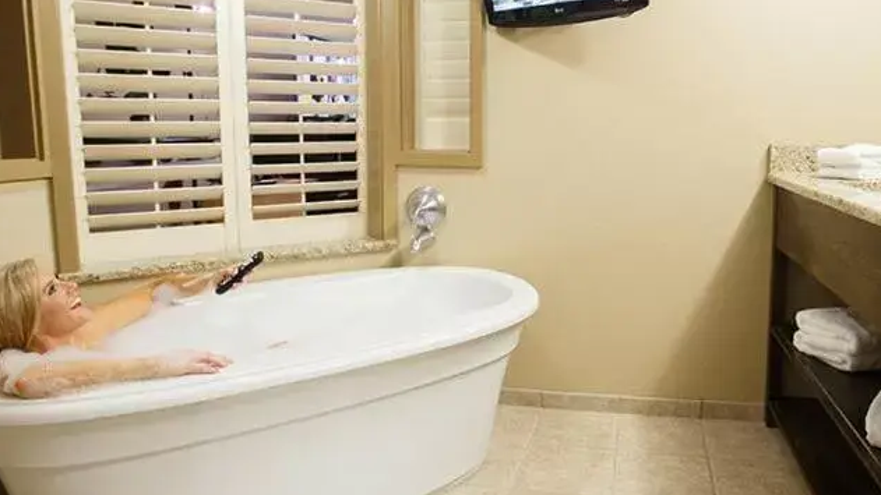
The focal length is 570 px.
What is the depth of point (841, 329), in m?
1.636
